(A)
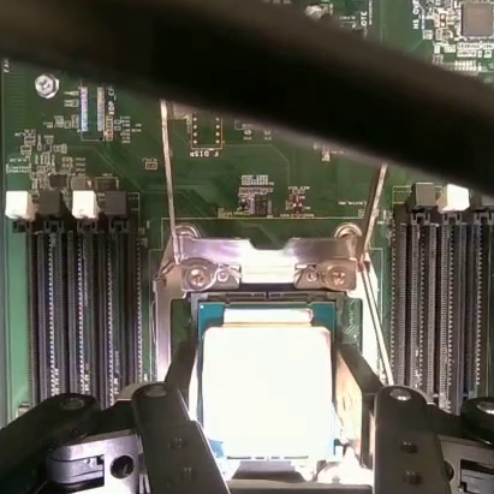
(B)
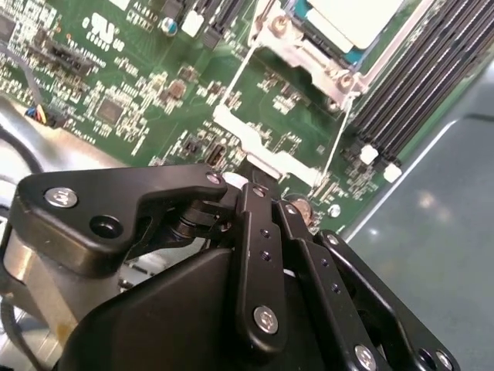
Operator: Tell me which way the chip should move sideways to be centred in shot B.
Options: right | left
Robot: right
